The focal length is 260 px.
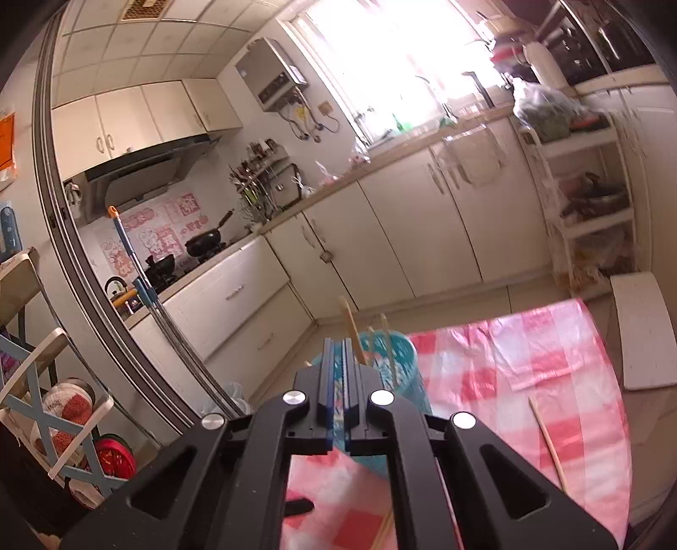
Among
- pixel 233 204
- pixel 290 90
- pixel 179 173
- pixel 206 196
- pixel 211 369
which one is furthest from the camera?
pixel 233 204

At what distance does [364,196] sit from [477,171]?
1.756ft

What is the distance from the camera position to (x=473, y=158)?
0.743 metres

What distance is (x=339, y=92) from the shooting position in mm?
1416

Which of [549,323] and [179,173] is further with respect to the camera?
[179,173]

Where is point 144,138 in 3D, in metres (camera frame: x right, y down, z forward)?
(-1.218, -0.909, 1.100)

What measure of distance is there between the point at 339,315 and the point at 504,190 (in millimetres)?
1196

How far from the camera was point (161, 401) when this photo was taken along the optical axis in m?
0.424

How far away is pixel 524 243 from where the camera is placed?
905 millimetres

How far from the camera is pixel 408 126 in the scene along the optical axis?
54.02 inches

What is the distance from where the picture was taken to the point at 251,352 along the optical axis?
133.0 cm

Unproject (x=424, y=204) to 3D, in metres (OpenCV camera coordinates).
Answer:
(0.373, -0.339, 1.049)

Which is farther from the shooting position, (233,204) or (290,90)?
(233,204)

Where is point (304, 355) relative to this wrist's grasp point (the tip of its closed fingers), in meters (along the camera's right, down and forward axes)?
(-0.207, 0.405, 1.424)

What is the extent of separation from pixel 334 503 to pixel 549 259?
1.198 metres

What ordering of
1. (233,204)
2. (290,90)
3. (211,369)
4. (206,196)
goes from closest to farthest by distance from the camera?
(211,369) → (290,90) → (206,196) → (233,204)

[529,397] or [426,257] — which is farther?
[426,257]

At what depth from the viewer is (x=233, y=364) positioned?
1.221 metres

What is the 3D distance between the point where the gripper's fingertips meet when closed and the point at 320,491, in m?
0.290

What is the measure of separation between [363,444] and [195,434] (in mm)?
51

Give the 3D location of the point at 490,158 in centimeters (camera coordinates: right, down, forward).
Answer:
(52.8, -43.3, 71.8)

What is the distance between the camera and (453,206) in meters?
0.988

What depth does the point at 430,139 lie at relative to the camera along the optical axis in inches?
34.87

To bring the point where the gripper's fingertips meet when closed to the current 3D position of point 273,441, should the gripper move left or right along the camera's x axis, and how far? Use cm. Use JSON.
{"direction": "left", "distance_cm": 1.9}

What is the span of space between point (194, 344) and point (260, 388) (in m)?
0.467

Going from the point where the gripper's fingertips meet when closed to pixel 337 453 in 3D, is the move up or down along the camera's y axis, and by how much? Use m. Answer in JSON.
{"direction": "down", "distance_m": 0.216}

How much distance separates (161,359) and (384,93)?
6.352ft
